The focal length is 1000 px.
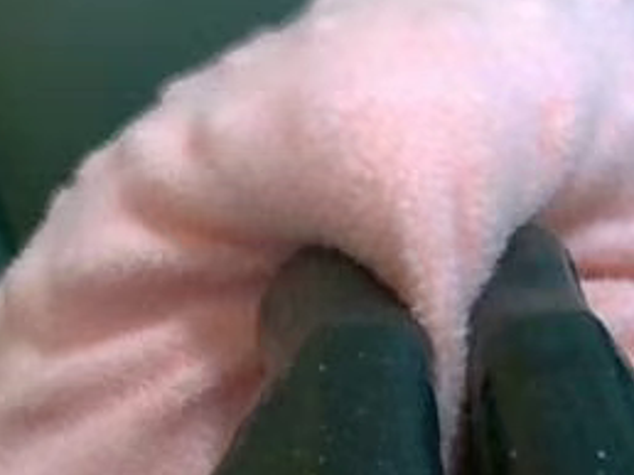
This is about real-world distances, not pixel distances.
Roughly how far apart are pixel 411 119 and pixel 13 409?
0.209ft

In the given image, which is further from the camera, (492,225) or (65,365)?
(65,365)

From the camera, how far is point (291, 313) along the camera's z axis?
86mm

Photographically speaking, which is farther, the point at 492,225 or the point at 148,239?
the point at 148,239

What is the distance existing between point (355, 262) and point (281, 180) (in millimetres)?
13

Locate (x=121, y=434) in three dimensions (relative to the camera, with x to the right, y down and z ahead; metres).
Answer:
(-0.022, 0.022, 0.112)

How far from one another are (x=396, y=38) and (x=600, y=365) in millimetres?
47

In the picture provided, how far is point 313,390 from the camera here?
0.225 ft

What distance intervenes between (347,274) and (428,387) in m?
0.02

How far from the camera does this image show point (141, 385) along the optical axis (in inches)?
4.47

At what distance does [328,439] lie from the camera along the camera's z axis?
0.212 feet

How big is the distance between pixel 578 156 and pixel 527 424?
0.04m

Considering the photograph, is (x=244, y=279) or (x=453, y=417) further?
(x=244, y=279)

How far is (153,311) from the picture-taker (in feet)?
0.38

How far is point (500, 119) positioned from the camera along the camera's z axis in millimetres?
93

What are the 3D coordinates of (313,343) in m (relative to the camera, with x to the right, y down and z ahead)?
(0.000, 0.008, 0.073)

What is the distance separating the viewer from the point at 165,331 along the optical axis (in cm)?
11.5

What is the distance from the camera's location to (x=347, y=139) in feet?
0.30

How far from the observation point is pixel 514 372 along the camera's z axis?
7.1 centimetres

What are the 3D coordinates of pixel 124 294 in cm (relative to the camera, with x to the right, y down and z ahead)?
(-2.3, 0.7, 11.8)

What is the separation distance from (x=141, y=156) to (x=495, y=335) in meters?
0.06
